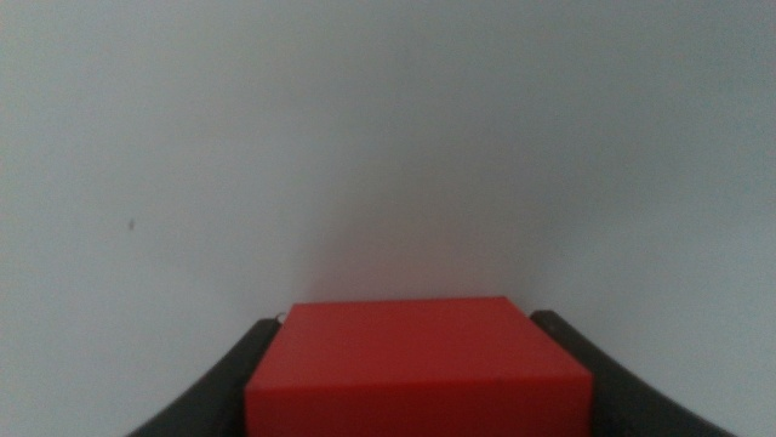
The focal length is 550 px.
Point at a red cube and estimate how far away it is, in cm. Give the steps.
Pixel: (445, 368)
Endpoints: (258, 367), (582, 367)
Apparent size = 582 - 258 = 324 px
Actual size ~ 5.4 cm
Distance from the camera = focal length * actual size / apparent size = 550 * 5.4 / 324 = 9.2 cm
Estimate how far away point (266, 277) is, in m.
0.14
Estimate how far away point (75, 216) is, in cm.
13.1
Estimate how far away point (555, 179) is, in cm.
13.8
